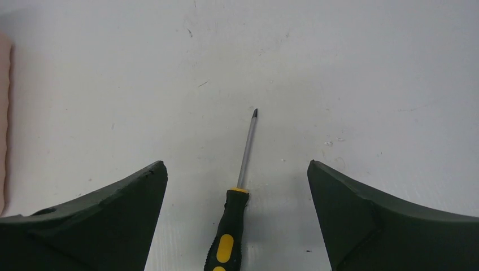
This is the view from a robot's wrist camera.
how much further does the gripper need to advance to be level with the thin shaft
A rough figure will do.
2 cm
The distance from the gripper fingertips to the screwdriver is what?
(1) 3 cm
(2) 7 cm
2
